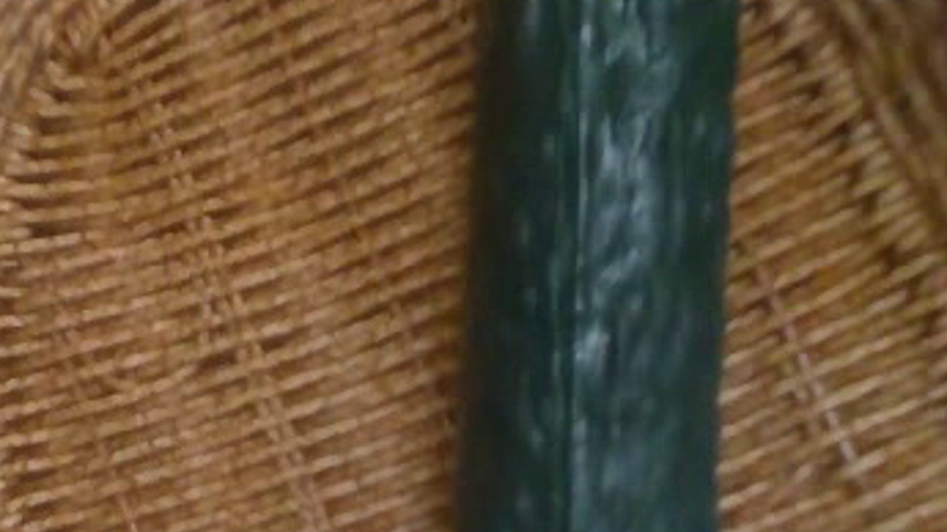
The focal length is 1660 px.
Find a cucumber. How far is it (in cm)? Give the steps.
Position in the image: (597, 327)
Opposite edges: (468, 296), (726, 308)
Span in pixels = √((726 - 468)² + (308 - 296)²) = 258 px
Actual span ≈ 3.7 cm
Distance from the camera = focal length × actual span / span in pixels = 1660 × 3.7 / 258 = 23.8 cm
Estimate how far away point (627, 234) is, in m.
0.234
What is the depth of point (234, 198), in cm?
29.7
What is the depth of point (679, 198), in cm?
23.5
